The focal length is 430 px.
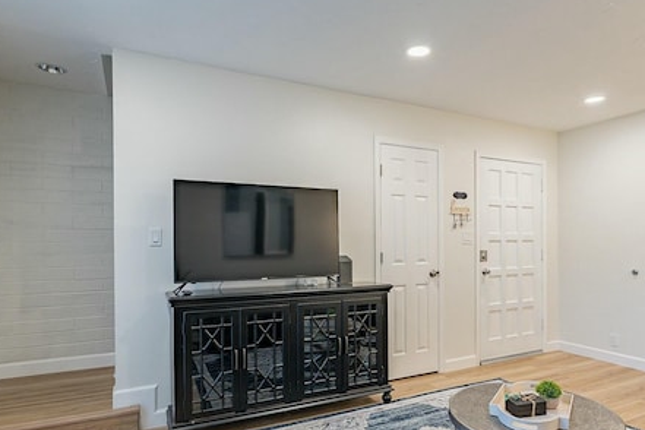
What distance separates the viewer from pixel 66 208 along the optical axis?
399 cm

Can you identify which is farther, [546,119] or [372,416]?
[546,119]

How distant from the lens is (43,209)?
3.92 metres

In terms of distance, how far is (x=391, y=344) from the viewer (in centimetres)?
375

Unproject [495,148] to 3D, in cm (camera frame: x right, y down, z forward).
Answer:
(184, -70, 445)

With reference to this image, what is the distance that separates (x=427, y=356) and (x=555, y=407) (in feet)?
6.87

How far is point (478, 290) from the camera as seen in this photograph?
4240 millimetres

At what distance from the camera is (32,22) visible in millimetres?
2808

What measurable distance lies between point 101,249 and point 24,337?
2.99 feet

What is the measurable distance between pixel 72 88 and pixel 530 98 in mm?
3958

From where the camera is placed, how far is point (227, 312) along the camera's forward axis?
9.28 ft

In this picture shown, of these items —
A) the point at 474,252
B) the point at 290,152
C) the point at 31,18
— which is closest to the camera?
the point at 31,18

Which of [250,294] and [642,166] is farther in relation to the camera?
[642,166]

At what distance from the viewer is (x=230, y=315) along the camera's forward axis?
2.83 m

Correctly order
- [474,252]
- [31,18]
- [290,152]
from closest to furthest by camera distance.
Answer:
[31,18] → [290,152] → [474,252]

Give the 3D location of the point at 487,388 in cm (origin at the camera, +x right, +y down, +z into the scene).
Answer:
(94, 98, 229)

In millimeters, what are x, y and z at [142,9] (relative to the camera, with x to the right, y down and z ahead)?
(-978, -1126, 2588)

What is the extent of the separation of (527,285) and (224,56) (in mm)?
3748

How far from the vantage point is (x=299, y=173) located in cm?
355

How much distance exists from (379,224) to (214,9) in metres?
2.08

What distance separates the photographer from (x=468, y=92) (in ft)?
12.1

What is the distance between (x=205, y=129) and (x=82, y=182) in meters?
1.50

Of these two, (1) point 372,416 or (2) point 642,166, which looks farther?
(2) point 642,166
